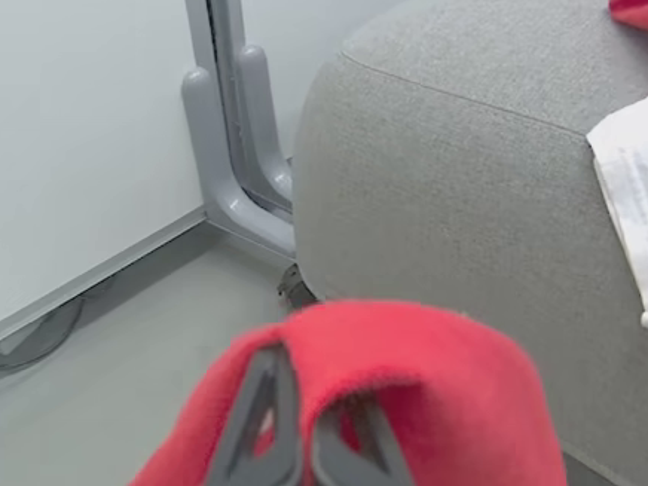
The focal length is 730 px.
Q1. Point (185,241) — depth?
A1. Maybe 0.965 metres.

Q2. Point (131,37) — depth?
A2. Maybe 0.731 metres.

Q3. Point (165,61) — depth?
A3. Maybe 0.771 metres.

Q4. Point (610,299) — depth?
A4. Maybe 0.420 metres.

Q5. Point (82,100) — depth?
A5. Maybe 0.715 metres.

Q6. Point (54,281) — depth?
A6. Maybe 0.766 metres.

